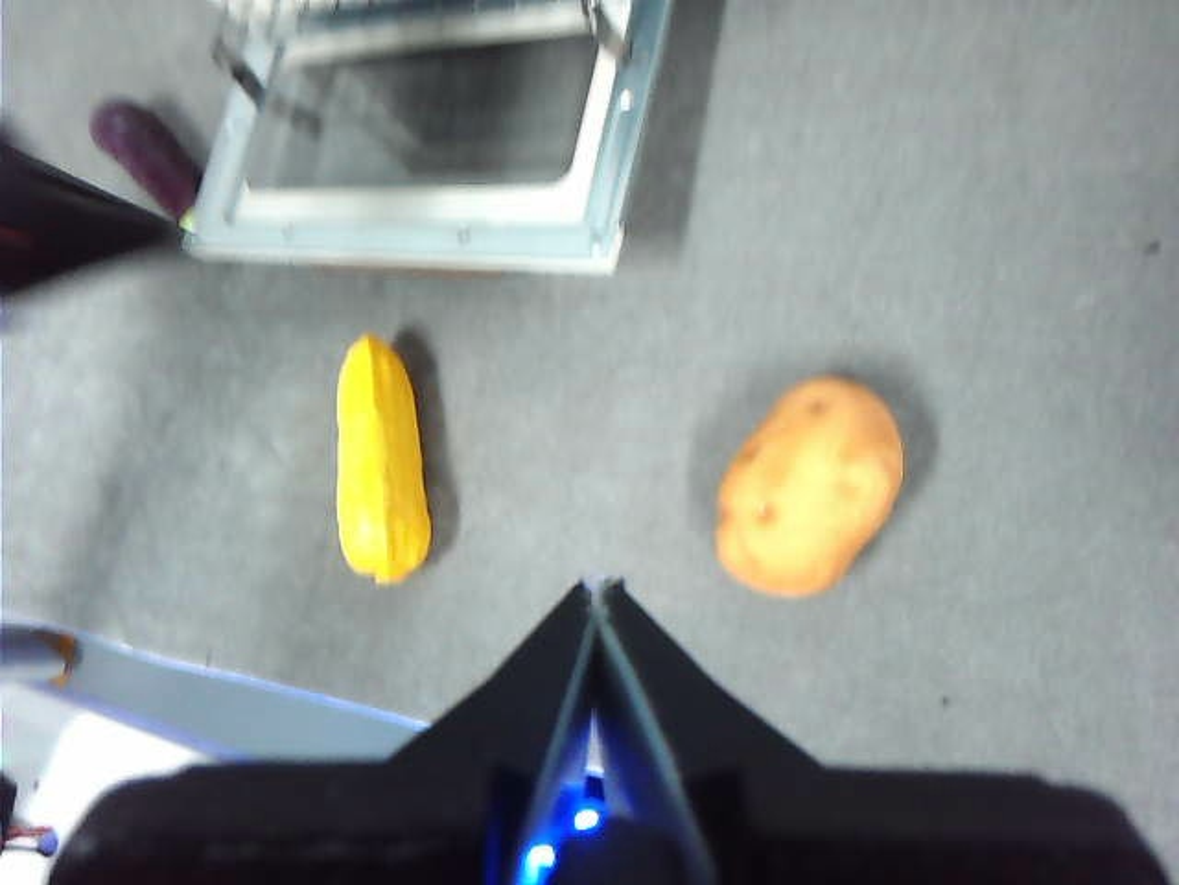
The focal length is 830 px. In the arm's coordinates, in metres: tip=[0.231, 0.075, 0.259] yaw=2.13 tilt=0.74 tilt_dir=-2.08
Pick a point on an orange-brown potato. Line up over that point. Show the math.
Orange-brown potato: pixel (813, 483)
Going straight down, the gripper lands at: (836, 641)
Gap right in the image ≈ 0.003 m
Gap up in the image ≈ 0.058 m
Image right, in the arm's axes = (cos(yaw), sin(yaw)) = (cos(2.13), sin(2.13)) = (-0.531, 0.848)
Image up, in the arm's axes = (-sin(yaw), cos(yaw)) = (-0.848, -0.531)
Move = gap right × image right + gap up × image up = 0.003 × (-0.531, 0.848) + 0.058 × (-0.848, -0.531) = (-0.051, -0.028) m
Goal = tip + move = (0.231, 0.075) + (-0.051, -0.028) = (0.180, 0.047) m
Distance to move = √((-0.051)² + (-0.028)²) = 0.058 m
Already lined up (within 0.02 m)? 0.058 ≥ 0.02, so no
